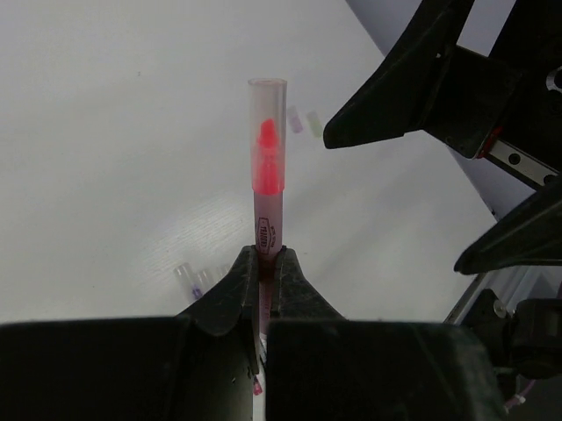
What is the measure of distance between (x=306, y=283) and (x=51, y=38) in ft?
1.448

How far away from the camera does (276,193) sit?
0.129m

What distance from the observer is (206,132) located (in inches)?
16.89

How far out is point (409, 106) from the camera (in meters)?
0.195

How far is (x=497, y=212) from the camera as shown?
68.3 centimetres

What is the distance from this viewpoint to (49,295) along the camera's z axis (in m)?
0.304

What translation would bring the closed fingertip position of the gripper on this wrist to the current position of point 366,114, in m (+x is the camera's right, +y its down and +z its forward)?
(0.050, -0.070, 0.032)

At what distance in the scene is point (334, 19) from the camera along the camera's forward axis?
622 mm

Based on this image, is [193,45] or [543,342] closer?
[543,342]

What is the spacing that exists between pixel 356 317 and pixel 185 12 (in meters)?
0.476

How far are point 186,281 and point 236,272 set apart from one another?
27.2 cm

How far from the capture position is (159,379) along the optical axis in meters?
0.036

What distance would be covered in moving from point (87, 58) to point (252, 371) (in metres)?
0.428

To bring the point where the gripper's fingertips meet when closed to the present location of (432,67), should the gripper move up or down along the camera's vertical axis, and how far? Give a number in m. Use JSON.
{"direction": "up", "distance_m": 0.098}

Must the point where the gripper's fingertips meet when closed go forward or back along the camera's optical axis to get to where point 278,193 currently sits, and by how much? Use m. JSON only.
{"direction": "back", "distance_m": 0.019}

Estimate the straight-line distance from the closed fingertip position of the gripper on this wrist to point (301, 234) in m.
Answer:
0.297

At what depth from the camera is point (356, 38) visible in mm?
636

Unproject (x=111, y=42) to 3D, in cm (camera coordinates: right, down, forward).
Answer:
(-20.8, -20.8, 40.9)

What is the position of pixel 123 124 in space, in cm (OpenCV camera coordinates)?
(-18.0, -10.2, 38.4)

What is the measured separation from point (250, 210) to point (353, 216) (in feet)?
0.519

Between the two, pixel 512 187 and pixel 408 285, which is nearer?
pixel 408 285

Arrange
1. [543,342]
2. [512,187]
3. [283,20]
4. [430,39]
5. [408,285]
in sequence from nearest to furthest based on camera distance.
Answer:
1. [430,39]
2. [543,342]
3. [408,285]
4. [283,20]
5. [512,187]

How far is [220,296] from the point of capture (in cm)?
9.0

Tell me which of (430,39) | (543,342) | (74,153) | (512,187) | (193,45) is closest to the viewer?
(430,39)

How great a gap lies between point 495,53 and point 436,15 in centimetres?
4.2

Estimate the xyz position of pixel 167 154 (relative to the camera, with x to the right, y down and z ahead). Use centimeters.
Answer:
(-13.5, -7.0, 39.7)

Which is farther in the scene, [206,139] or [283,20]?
[283,20]
